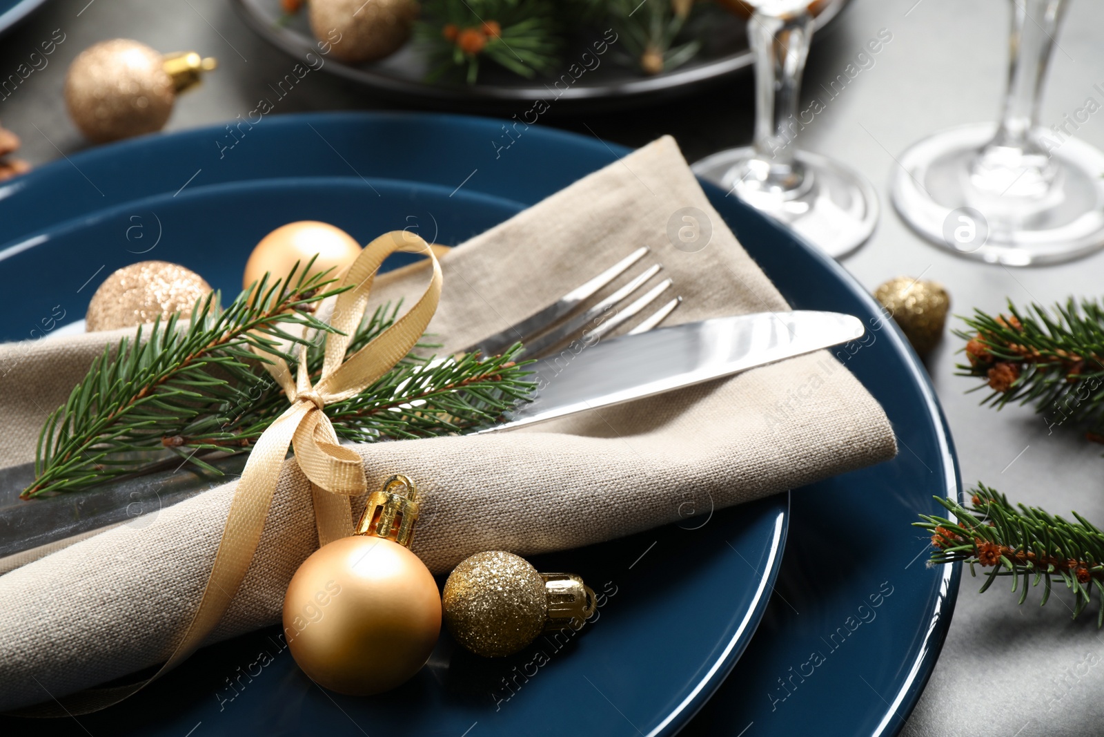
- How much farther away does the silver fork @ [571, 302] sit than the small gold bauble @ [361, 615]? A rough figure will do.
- Depth difference is 9 centimeters.
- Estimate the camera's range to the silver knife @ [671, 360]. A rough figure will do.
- 36 centimeters, roughly.
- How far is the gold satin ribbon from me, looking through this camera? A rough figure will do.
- Its depth is about 32 centimeters.
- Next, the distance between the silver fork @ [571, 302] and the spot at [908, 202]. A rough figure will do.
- My estimate is 16 centimeters.
